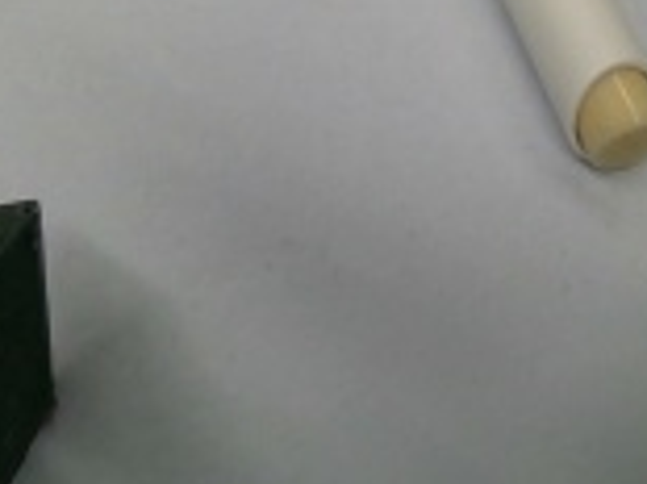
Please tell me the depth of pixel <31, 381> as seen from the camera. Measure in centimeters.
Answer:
The camera is 8.5 centimetres from pixel <31, 381>.
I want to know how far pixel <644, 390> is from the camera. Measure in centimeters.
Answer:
It's about 10.4 centimetres away.
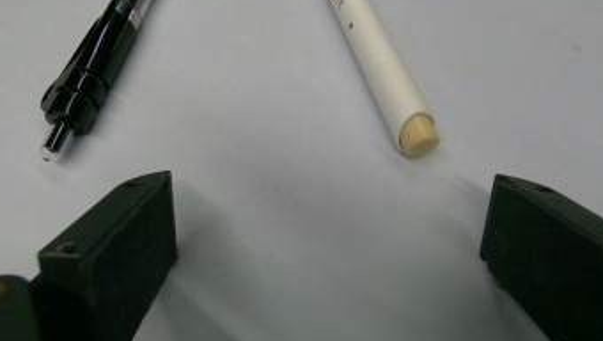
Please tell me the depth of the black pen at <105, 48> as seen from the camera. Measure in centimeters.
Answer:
The camera is 12.1 centimetres from the black pen at <105, 48>.
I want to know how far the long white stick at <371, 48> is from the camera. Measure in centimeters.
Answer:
It's about 12.2 centimetres away.
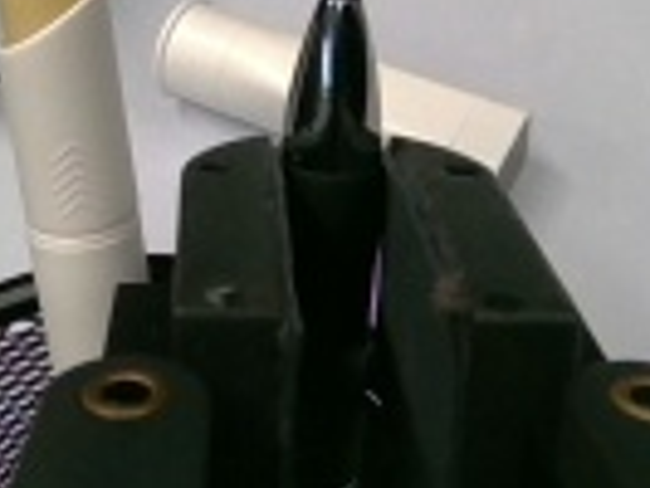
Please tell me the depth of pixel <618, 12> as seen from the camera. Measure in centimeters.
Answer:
The camera is 27.2 centimetres from pixel <618, 12>.
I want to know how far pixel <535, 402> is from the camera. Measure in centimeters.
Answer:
It's about 7.5 centimetres away.
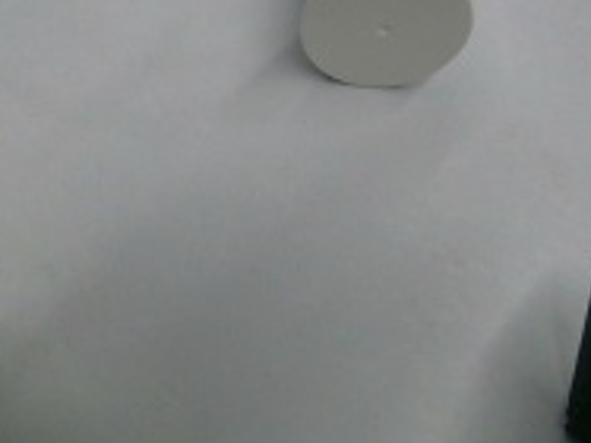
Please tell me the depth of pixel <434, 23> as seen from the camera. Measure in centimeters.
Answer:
The camera is 11.5 centimetres from pixel <434, 23>.
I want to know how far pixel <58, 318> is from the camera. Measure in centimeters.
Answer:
It's about 10.2 centimetres away.
